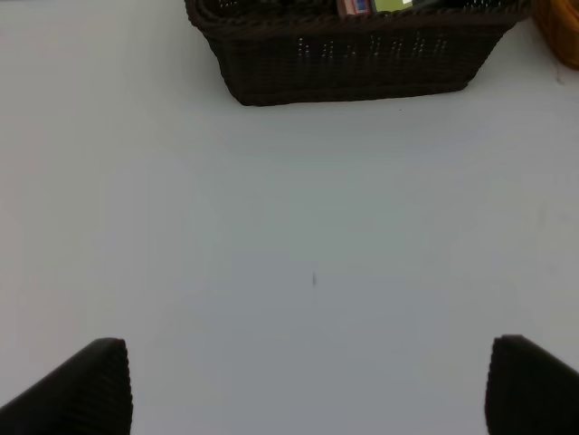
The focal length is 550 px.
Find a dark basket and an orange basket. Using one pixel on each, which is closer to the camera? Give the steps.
Dark basket: at (284, 52), depth ≈ 46.3 cm
Orange basket: at (555, 15), depth ≈ 54.2 cm
Depths: 46.3 < 54.2
Closer to the camera: dark basket
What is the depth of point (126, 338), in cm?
38.9
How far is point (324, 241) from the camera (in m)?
0.434
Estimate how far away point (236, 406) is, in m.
0.361
